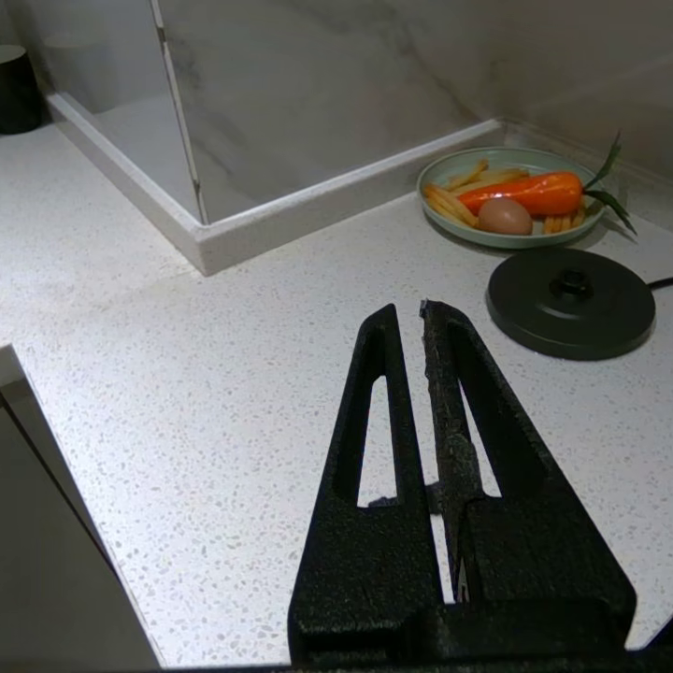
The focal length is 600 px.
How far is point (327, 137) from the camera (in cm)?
59.9
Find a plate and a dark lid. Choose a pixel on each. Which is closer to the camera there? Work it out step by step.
Plate: pixel (505, 157), depth: about 69.2 cm
Dark lid: pixel (571, 305), depth: about 50.0 cm
Comparison: 50.0 < 69.2
Answer: dark lid
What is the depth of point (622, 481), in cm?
39.2
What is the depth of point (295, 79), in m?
0.545
